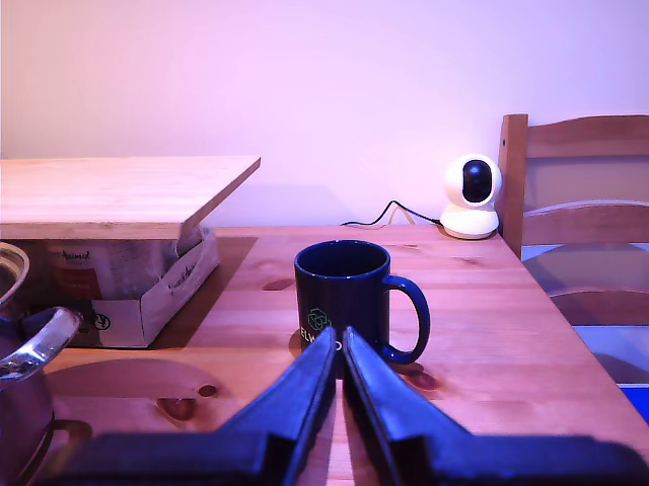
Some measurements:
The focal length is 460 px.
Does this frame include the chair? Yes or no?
yes
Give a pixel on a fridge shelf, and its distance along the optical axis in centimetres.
fridge shelf not visible
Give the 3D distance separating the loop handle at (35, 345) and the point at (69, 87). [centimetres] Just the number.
56.1
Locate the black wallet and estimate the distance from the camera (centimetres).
no black wallet visible
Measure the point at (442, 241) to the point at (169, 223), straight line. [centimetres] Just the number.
44.7
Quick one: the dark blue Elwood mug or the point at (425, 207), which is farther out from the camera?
point at (425, 207)
